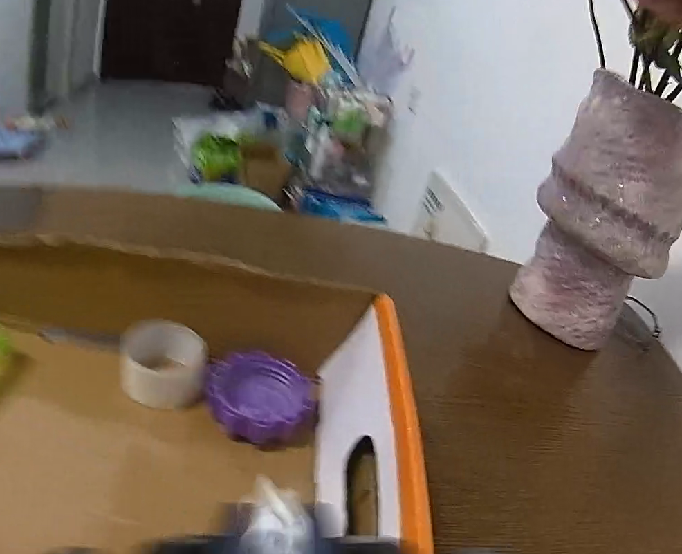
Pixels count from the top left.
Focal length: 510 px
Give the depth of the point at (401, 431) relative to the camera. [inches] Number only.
7.5
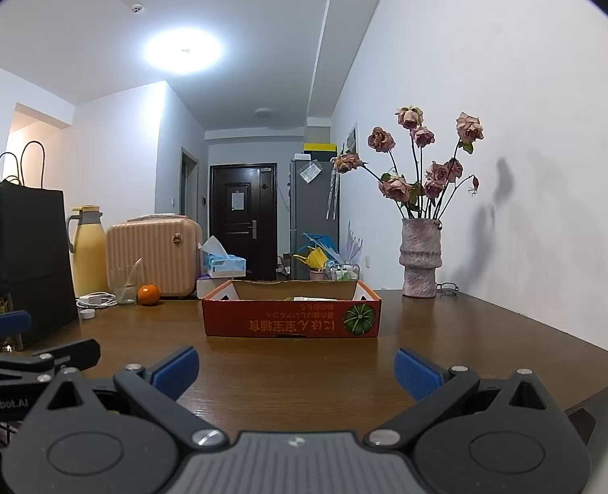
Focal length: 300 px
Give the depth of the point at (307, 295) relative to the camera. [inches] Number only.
28.7
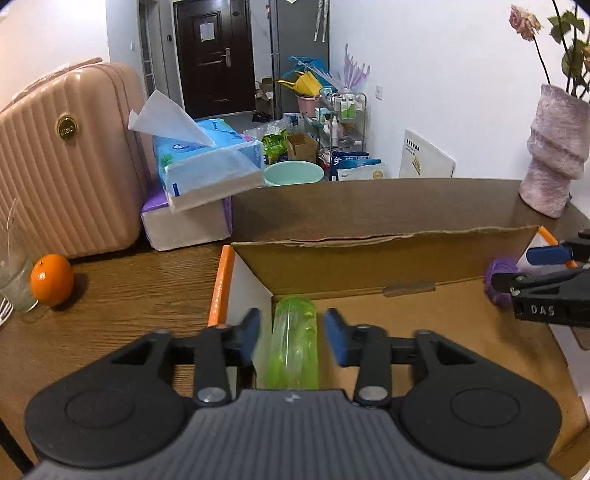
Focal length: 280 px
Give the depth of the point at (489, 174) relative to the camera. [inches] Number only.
28.8
